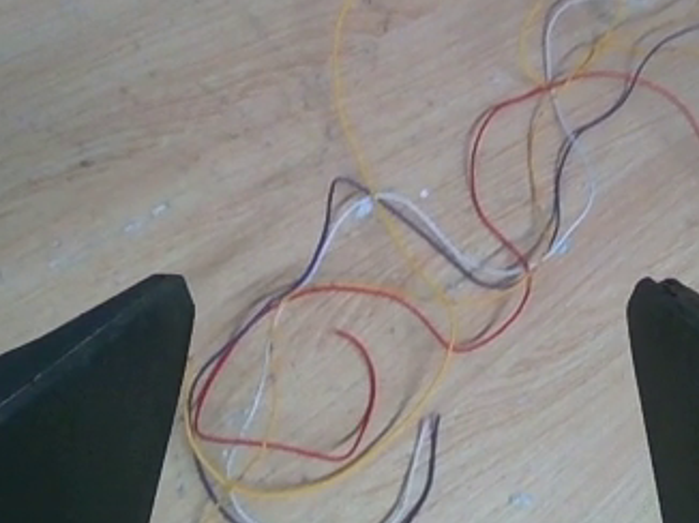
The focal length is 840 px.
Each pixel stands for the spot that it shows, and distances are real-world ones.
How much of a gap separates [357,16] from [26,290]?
0.23m

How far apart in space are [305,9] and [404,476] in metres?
0.26

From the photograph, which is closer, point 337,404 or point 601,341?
point 337,404

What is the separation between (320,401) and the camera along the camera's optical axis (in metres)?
0.41

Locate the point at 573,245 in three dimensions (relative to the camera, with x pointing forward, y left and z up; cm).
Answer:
(47.7, -12.9, 0.9)

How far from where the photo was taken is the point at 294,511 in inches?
15.54

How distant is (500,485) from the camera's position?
1.399 ft

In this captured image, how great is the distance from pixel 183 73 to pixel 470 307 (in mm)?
195

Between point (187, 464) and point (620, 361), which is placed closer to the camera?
point (187, 464)

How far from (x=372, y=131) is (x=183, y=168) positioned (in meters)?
0.10

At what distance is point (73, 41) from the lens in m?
0.43

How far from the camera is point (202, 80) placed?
440mm

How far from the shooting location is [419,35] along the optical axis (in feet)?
1.60

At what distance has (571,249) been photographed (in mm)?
477

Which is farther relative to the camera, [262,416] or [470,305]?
[470,305]

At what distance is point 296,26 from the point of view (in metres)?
0.47

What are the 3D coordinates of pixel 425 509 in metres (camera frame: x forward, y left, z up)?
(0.412, -0.037, -0.119)

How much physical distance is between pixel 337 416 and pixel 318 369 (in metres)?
0.02

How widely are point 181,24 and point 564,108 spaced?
0.23m

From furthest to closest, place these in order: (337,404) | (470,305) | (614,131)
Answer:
(614,131), (470,305), (337,404)

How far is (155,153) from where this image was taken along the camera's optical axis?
422mm

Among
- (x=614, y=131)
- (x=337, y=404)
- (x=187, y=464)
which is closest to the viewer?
(x=187, y=464)

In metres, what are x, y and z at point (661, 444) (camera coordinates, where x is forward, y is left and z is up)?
(0.127, -0.048, -0.028)
